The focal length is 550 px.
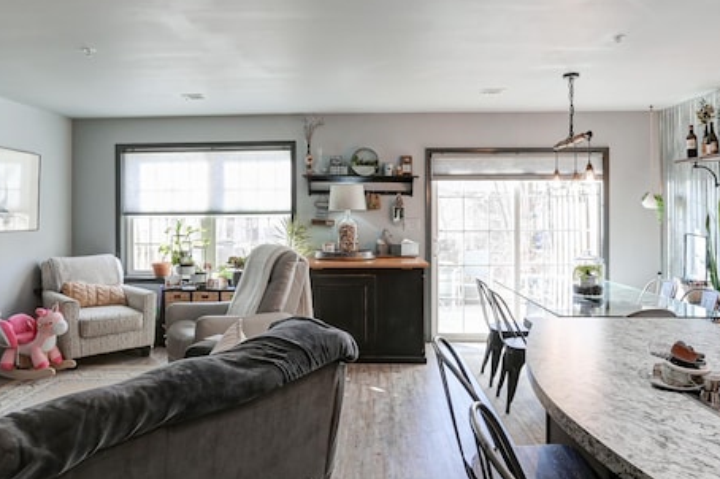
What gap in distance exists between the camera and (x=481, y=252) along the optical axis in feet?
19.8

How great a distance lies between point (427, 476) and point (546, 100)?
11.9ft

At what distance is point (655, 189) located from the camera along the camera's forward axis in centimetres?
584

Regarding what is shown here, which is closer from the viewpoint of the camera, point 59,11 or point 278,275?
point 59,11

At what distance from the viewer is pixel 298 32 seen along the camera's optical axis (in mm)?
3111

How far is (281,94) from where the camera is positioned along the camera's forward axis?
4814mm

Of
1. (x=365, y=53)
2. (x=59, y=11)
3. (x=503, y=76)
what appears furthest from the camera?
(x=503, y=76)

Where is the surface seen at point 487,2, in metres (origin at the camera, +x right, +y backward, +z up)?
(0.63, -2.68, 1.17)

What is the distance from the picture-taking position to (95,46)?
3.31m

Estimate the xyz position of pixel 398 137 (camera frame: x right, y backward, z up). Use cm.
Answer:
(41, -586, 110)

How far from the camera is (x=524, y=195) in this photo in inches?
236

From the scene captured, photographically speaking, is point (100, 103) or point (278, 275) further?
point (100, 103)

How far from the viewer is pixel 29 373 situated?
4.52m

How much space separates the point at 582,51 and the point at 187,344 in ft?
11.2

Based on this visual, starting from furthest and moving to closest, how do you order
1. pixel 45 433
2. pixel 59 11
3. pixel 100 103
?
1. pixel 100 103
2. pixel 59 11
3. pixel 45 433

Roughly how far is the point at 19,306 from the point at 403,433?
3943mm

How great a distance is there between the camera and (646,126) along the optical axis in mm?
5821

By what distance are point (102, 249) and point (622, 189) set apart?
5.65 m

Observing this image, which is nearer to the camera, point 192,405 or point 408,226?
point 192,405

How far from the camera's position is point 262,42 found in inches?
129

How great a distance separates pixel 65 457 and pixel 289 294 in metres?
2.69

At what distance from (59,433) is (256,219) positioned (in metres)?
4.66

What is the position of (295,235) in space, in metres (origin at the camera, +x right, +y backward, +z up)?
(-0.68, -5.78, 0.05)
